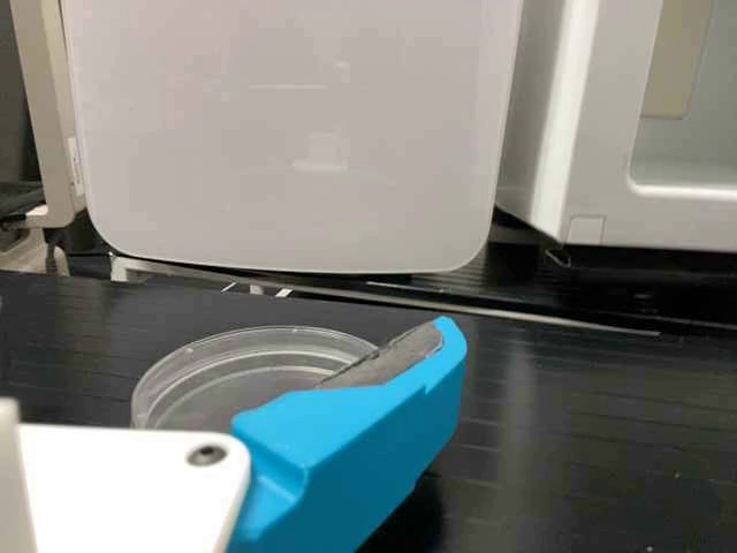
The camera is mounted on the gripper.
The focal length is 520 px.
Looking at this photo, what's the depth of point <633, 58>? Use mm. 269
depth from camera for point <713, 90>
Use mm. 519
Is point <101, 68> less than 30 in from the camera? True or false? true
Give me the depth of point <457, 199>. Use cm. 32.8
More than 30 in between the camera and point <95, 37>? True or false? false
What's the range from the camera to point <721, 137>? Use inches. 21.0
